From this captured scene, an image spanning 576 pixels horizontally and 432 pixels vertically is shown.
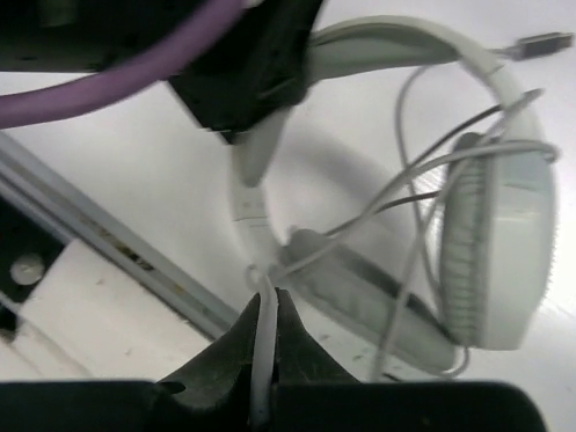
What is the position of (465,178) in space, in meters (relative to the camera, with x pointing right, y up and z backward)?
(0.087, 0.018, -0.224)

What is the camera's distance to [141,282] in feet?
1.367

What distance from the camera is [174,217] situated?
1.385 ft

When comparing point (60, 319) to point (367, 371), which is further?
point (60, 319)

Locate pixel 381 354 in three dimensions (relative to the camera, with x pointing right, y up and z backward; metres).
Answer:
(0.049, -0.073, -0.235)

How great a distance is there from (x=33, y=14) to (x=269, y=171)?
11.63 inches

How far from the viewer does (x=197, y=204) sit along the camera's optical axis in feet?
1.384

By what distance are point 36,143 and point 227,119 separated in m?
0.317

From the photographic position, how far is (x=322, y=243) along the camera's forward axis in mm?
268

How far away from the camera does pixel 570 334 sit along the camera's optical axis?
36.9 centimetres

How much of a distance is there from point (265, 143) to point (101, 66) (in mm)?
145

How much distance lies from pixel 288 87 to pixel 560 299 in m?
0.288

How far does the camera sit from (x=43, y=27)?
0.443 feet

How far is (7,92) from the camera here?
46.2cm

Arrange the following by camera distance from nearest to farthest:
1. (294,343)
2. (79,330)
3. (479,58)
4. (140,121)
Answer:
(294,343), (479,58), (79,330), (140,121)

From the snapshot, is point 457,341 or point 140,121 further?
point 140,121

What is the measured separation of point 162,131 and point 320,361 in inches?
15.29

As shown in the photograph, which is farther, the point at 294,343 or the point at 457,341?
the point at 457,341

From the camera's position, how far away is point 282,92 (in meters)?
0.271

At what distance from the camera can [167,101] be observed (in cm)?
44.2

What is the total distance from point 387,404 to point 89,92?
0.103 metres

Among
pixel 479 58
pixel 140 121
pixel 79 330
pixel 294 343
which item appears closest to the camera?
pixel 294 343

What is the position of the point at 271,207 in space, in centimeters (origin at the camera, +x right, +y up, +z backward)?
(-1.5, 0.7, -41.4)
